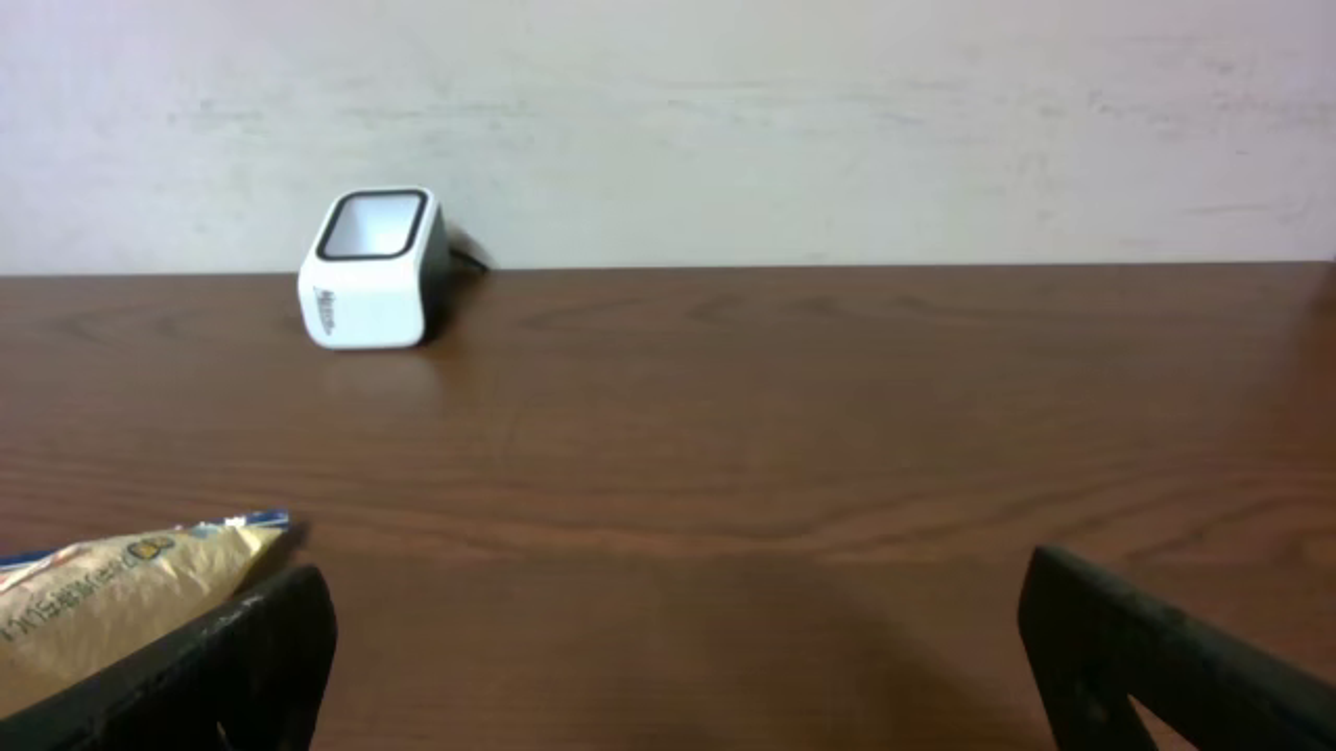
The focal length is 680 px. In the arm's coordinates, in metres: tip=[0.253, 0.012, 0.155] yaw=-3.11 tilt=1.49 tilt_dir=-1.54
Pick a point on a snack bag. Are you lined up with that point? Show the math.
Snack bag: at (99, 595)
Going straight down, the gripper lands: below the image
Offset right in the image ≈ -0.218 m
Offset up in the image ≈ 0.113 m
Image right, in the arm's axes = (cos(yaw), sin(yaw)) = (cos(-3.11), sin(-3.11)) = (-1.000, -0.032)
Image up, in the arm's axes = (-sin(yaw), cos(yaw)) = (0.032, -1.000)
Move = offset right · image right + offset up · image up = -0.218 · (-1.000, -0.032) + 0.113 · (0.032, -1.000) = (0.222, -0.106) m
New position = tip + move = (0.253, 0.012) + (0.222, -0.106) = (0.475, -0.094) m
Length of the move = √(0.222² + (-0.106)²) = 0.246 m
Lined up (within 0.02 m)? 0.246 ≥ 0.02, so no
